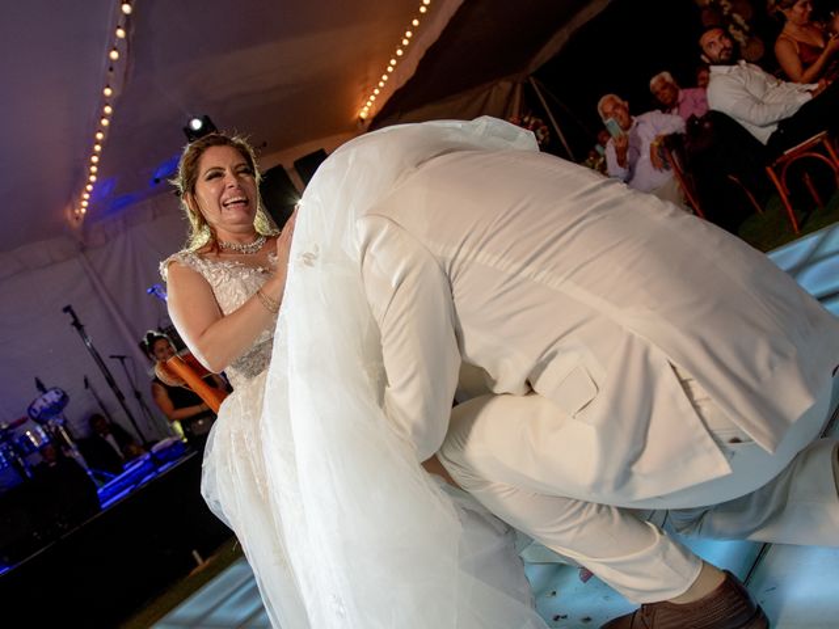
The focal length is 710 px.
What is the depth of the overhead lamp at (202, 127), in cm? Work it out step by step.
Edge pixels: (183, 133), (213, 121)
Physical size: about 22.2 cm
Size in pixels = sqrt((213 - 183)^2 + (133 - 121)^2) = 32 px
Depth = focal length * physical size / size in pixels = 710 * 22.2 / 32 = 492.6 cm
